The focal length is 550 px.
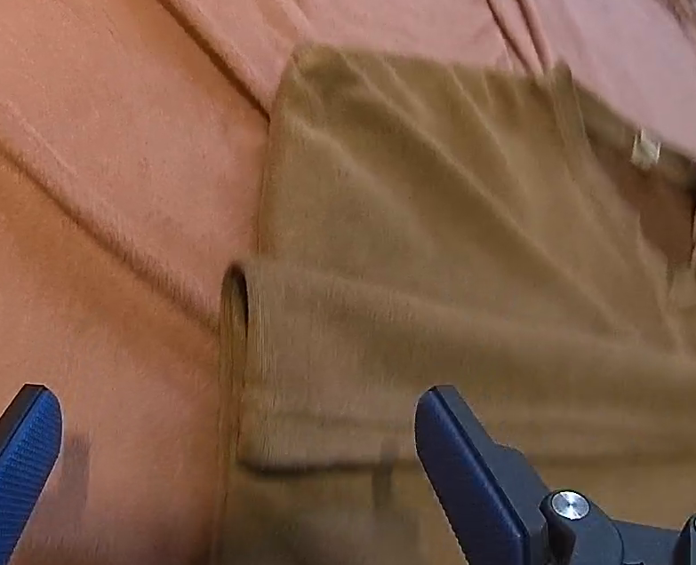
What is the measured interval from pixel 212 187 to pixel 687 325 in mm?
282

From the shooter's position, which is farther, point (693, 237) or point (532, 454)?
point (693, 237)

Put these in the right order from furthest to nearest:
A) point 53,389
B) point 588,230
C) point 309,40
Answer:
1. point 588,230
2. point 309,40
3. point 53,389

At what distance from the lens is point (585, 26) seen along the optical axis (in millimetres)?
374

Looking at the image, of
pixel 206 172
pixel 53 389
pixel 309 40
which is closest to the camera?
pixel 53 389

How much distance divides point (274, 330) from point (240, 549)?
63 mm

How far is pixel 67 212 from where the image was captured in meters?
0.149

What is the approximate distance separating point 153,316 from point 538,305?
0.155 meters

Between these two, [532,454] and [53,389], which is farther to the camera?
[532,454]

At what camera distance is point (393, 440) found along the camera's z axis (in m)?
0.164

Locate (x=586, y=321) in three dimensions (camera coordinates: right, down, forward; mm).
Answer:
(112, 19, 236)

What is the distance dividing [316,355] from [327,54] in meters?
0.126

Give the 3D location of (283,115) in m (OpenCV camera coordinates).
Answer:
(-0.023, -0.061, 0.191)

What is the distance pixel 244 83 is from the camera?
0.196 metres

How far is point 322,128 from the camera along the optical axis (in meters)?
0.197

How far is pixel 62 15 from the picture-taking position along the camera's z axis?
171 mm

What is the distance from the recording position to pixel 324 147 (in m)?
0.193

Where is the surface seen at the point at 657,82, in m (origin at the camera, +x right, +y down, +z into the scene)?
(0.288, -0.165, 0.407)

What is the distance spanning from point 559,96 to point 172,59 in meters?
0.215

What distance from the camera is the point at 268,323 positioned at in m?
0.150

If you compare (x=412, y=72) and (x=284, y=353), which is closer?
(x=284, y=353)

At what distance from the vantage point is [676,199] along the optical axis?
0.338 m

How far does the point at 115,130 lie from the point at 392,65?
0.417 ft
